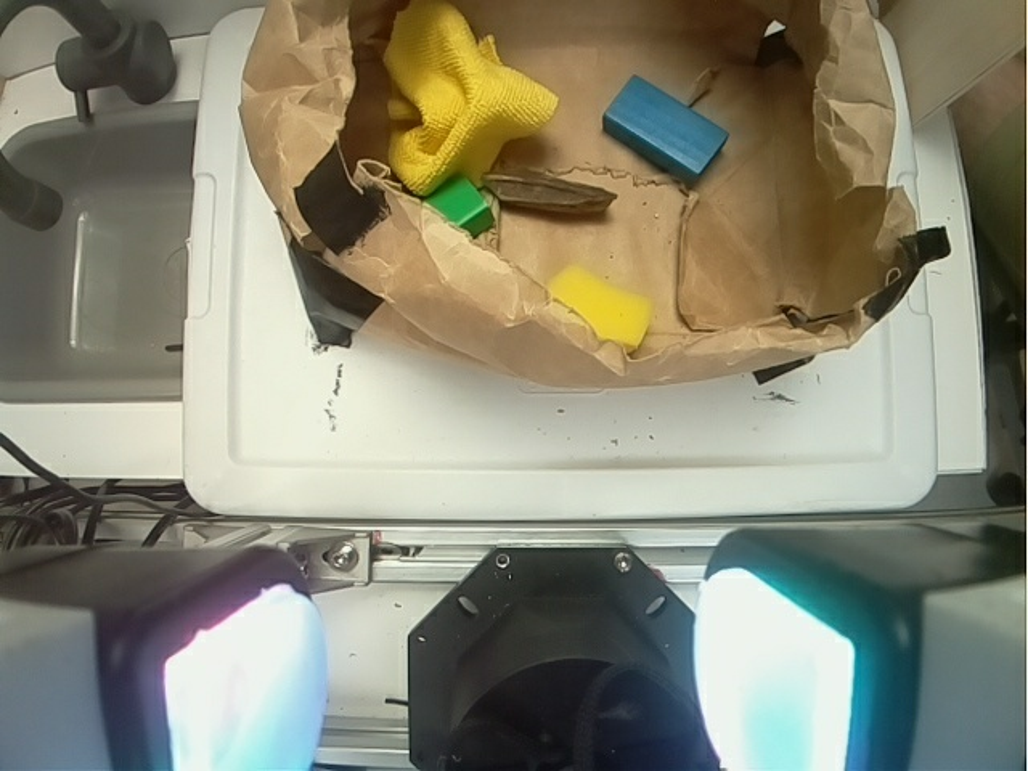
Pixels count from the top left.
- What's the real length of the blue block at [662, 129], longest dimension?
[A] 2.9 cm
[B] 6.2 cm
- B
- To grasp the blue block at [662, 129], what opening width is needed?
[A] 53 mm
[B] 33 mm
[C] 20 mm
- B
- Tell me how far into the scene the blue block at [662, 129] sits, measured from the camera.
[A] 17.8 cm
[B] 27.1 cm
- B
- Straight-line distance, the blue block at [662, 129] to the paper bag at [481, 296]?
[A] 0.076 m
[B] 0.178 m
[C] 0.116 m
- B
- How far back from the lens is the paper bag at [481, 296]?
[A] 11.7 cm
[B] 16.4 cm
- B
